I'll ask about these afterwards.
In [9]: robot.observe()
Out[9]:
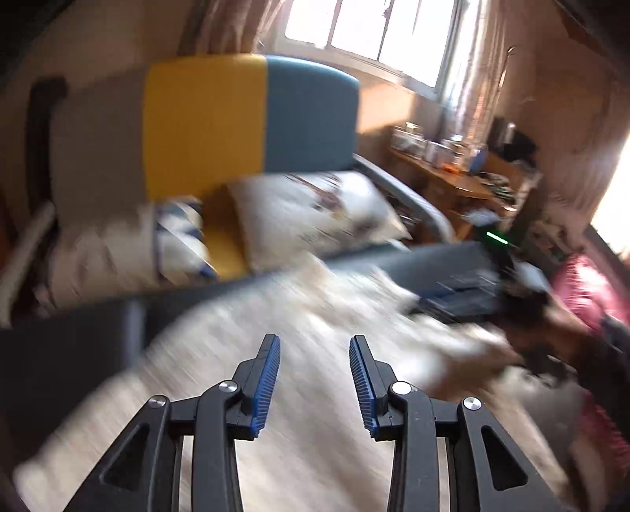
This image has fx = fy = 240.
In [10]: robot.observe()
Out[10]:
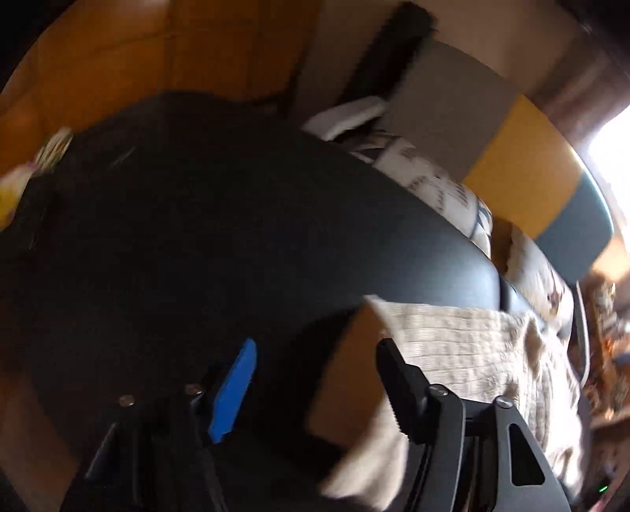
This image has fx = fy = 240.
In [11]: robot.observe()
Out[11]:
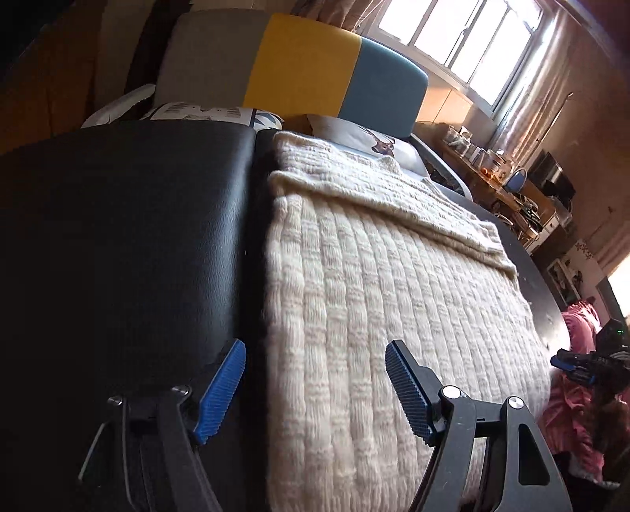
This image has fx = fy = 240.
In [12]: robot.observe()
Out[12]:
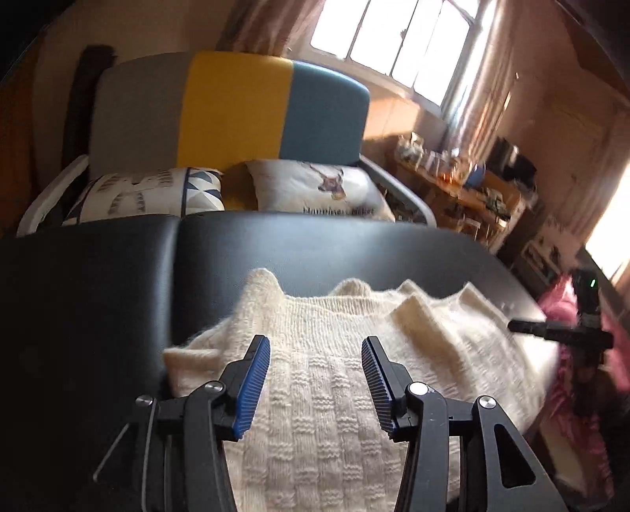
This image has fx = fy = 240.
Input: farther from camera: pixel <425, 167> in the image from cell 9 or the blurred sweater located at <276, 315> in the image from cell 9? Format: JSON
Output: {"estimate": "pixel <425, 167> in the image from cell 9"}
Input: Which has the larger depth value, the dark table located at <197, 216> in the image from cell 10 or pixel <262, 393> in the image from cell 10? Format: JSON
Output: {"estimate": "dark table located at <197, 216> in the image from cell 10"}
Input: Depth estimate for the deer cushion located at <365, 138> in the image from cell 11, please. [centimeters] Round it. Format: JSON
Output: {"estimate_cm": 76}
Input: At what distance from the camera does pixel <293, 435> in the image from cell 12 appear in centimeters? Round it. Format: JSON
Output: {"estimate_cm": 15}
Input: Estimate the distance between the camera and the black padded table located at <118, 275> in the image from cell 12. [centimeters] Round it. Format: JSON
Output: {"estimate_cm": 24}
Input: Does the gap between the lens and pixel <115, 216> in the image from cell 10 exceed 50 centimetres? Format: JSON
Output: {"estimate": false}
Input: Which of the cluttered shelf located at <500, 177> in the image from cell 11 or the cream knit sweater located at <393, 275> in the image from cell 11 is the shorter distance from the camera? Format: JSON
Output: {"estimate": "cream knit sweater"}
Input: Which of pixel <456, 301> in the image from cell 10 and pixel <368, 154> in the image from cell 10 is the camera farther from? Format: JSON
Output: {"estimate": "pixel <368, 154> in the image from cell 10"}
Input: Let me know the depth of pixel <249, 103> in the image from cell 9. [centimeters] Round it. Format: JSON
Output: {"estimate_cm": 57}
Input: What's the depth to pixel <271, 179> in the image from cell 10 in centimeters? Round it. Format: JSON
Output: {"estimate_cm": 29}
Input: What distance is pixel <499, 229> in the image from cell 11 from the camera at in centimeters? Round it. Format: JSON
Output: {"estimate_cm": 58}
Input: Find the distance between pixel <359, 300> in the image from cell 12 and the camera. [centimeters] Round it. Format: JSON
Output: {"estimate_cm": 28}
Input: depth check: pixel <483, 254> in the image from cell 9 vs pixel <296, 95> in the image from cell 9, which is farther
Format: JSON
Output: {"estimate": "pixel <296, 95> in the image from cell 9"}
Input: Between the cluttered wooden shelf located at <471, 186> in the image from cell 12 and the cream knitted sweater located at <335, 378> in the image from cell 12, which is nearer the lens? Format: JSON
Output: {"estimate": "cream knitted sweater"}
